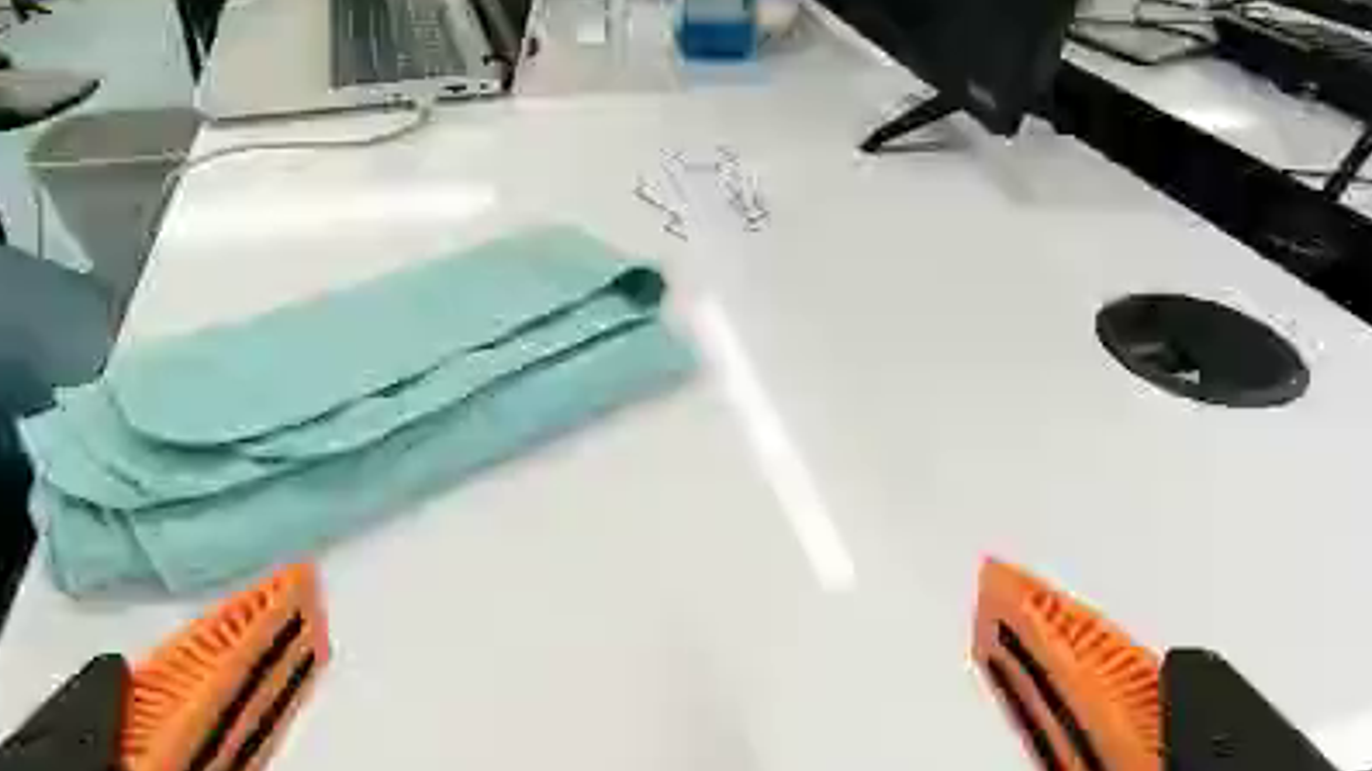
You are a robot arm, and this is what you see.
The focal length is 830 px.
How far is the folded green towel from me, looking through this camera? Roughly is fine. about 32 centimetres
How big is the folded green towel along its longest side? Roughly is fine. about 25 centimetres
